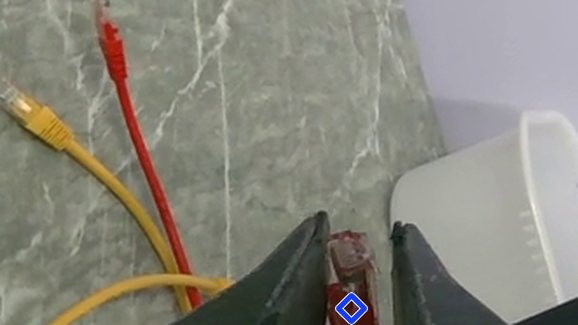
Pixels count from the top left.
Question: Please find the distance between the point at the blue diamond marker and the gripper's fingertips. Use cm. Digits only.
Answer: 1.9

